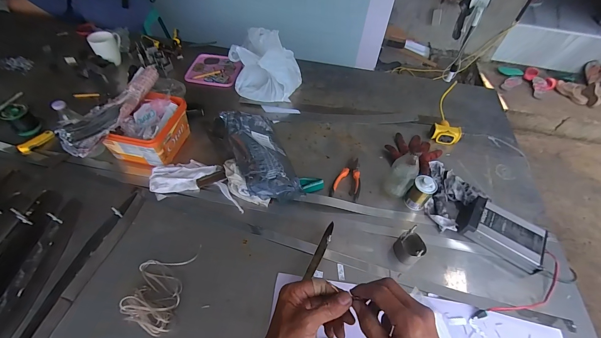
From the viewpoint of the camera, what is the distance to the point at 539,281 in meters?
0.653

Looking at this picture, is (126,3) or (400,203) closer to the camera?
(400,203)

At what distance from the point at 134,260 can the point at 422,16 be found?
8.690ft

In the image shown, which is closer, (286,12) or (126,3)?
(126,3)

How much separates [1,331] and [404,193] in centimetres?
91.4

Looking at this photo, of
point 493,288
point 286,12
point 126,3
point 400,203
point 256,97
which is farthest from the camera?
point 286,12

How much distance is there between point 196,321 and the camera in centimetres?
57.4

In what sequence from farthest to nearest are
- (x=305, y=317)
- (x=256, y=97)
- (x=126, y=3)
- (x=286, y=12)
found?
1. (x=286, y=12)
2. (x=126, y=3)
3. (x=256, y=97)
4. (x=305, y=317)

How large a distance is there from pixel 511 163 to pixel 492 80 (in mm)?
1923

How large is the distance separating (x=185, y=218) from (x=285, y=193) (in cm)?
25.7

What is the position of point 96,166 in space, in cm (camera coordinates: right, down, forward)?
(-58.9, -0.7, 79.8)

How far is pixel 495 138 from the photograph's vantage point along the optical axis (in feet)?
3.142

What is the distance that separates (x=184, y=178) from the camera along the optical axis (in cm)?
73.8

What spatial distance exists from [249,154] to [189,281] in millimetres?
347

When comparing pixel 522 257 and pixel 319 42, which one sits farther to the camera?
pixel 319 42

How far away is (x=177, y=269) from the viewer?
0.614 meters

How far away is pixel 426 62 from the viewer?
248.7cm

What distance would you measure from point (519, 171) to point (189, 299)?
3.251 feet

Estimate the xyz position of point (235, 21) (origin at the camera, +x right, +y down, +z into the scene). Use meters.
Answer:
(-0.434, -0.987, 1.843)

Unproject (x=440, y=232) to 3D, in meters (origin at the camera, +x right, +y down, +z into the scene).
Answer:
(0.362, 0.164, 0.714)

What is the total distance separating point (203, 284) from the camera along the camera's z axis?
609 millimetres

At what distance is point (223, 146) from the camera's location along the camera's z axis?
0.861 metres

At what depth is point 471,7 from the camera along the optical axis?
5.573ft
